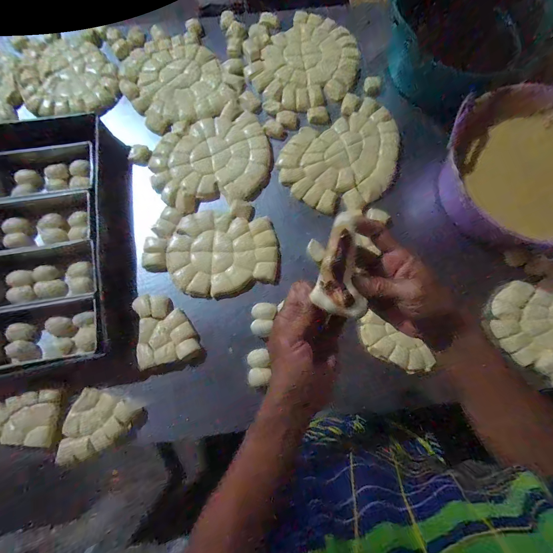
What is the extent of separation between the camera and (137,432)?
49.0cm

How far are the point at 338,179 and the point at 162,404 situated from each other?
532 mm

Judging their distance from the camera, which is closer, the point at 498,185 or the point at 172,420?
the point at 172,420

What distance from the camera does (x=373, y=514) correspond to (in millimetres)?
241

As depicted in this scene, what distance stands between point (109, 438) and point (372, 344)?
0.472 metres

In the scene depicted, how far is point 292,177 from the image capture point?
0.576m

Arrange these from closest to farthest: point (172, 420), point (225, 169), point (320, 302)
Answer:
point (320, 302) → point (172, 420) → point (225, 169)

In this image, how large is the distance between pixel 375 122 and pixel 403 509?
2.068 feet

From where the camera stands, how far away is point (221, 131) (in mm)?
594

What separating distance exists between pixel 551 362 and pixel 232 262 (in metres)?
0.596

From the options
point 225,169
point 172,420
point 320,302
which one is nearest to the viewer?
point 320,302

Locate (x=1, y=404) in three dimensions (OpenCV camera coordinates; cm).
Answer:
(-46.3, 21.6, 48.5)

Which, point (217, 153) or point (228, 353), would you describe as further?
point (217, 153)

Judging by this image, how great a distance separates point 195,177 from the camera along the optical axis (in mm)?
568

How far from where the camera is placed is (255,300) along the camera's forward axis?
0.546 meters

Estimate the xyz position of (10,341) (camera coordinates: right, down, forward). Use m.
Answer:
(-0.462, 0.112, 0.500)

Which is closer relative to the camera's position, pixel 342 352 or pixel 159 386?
pixel 159 386

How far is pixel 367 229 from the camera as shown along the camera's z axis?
0.305 meters

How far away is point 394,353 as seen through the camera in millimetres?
502

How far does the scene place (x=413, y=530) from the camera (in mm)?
218

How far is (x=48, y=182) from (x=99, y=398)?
41.6 cm

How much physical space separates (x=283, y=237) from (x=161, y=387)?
0.351 metres

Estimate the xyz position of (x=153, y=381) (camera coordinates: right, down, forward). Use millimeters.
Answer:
(-217, 184, 507)
